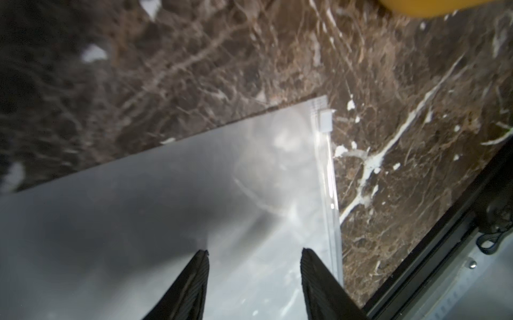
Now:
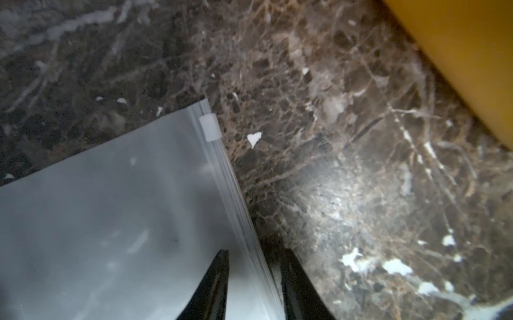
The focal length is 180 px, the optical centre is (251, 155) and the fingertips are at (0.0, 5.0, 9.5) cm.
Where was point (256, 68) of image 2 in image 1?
out of view
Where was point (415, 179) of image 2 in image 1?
[323, 49]
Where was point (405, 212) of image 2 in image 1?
[319, 84]
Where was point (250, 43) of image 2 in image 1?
out of view
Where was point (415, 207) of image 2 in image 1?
[326, 77]
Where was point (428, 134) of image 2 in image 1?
[328, 1]
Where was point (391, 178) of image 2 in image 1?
[304, 50]
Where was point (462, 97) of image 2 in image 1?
out of view
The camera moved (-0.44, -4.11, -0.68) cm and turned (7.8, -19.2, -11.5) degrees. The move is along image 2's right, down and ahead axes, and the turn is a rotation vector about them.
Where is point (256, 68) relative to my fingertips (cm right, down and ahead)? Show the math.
Same point in image 1: out of view, so can't triangulate
Depth ≈ 8.8 cm
Right of the camera ≈ 0.2 cm
Down from the camera ≈ -4.0 cm
From the fingertips = (right, down, depth) − fingertips = (0.2, -4.0, 8.8) − (0.0, 5.0, 9.5) = (0.2, -9.0, -0.7) cm
Is that point where the fingertips would close? no
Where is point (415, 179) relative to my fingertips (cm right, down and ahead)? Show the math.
Same point in image 1: (323, 49)
Lens distortion: small, but non-square pixels can throw off triangulation
Depth ≈ 9.0 cm
Right of the camera = (x − centre x) × depth ÷ focal length = (415 − 251) × 9.0 ÷ 180 = 8.2 cm
Down from the camera = (y − centre y) × depth ÷ focal length = (179 − 155) × 9.0 ÷ 180 = 1.2 cm
From the fingertips = (right, down, depth) − fingertips = (8.2, 1.2, 9.0) − (0.0, 5.0, 9.5) = (8.2, -3.8, -0.5) cm
Is that point where the fingertips would close? no
